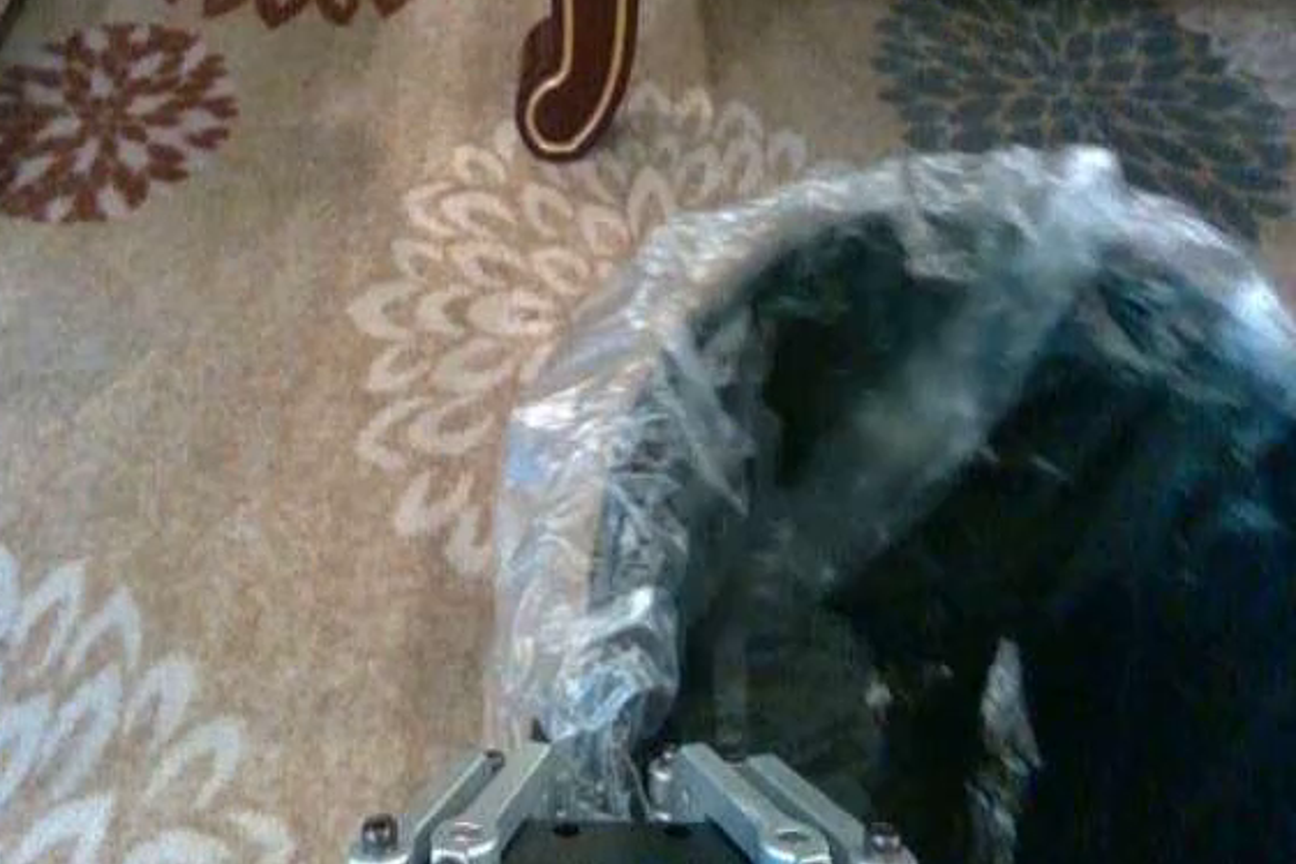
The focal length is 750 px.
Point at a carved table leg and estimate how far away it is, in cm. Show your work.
Position in the image: (581, 40)
Opposite edges: (531, 33), (634, 51)
Span in the image = √((634 - 531)² + (51 - 33)²) = 105 px
Physical span ≈ 8.3 cm
Distance = focal length · physical span / span in the image = 750 · 8.3 / 105 = 59.3 cm
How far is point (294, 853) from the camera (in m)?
0.400
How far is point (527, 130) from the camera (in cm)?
62.8
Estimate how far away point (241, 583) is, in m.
0.469
